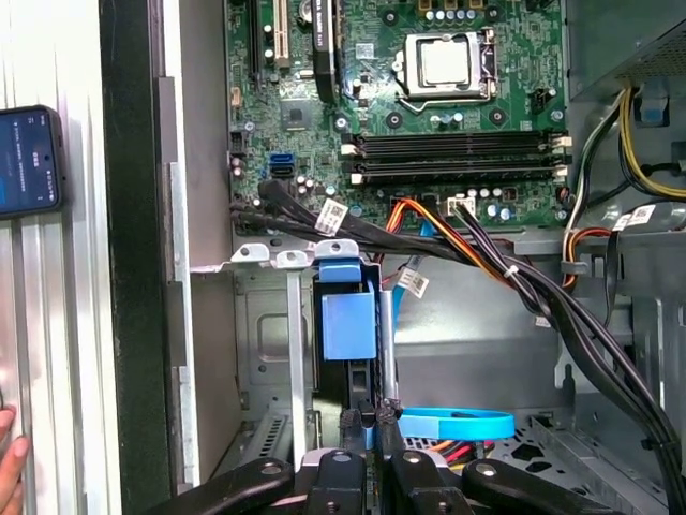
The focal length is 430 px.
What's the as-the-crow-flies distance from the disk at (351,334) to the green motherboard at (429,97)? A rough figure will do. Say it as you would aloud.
Two hundred eleven millimetres.
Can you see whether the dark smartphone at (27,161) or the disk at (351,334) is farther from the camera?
The dark smartphone.
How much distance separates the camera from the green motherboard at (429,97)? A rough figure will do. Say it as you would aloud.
Three hundred four millimetres.
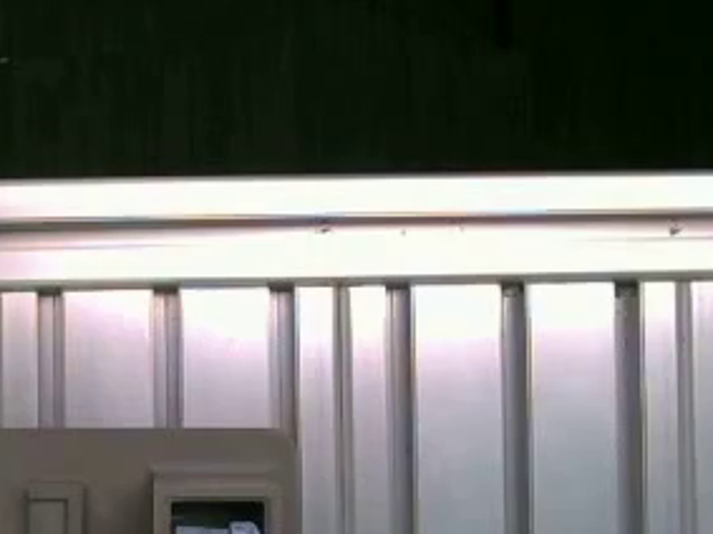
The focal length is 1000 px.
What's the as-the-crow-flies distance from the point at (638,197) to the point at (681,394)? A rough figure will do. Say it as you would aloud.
Sixty-nine millimetres.
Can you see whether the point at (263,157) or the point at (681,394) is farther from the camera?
The point at (263,157).
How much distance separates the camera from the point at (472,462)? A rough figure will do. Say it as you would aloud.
Three hundred fifty millimetres.
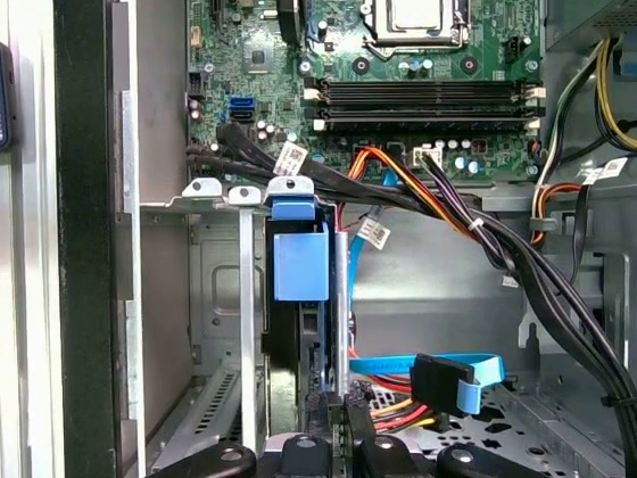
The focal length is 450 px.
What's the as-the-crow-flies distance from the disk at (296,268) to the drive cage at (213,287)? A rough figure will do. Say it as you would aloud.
One hundred seventy millimetres.
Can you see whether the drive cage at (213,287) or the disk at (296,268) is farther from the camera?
The drive cage.
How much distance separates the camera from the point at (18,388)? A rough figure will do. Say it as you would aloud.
Three hundred thirty-four millimetres.
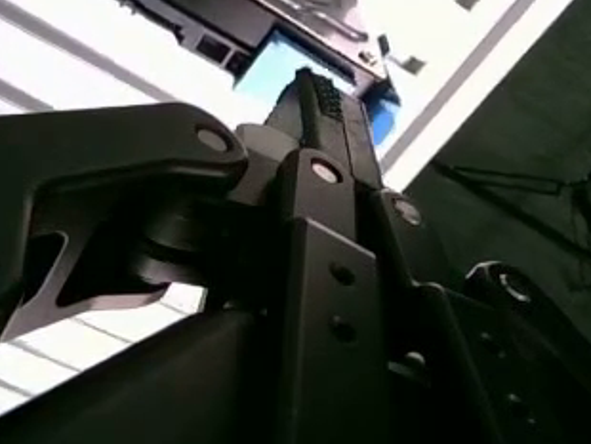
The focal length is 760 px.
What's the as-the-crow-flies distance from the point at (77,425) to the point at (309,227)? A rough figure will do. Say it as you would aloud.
Forty-four millimetres.
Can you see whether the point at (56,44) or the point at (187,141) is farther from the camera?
The point at (56,44).
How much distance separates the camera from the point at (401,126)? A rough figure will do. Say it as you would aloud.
Three hundred eighty-four millimetres.
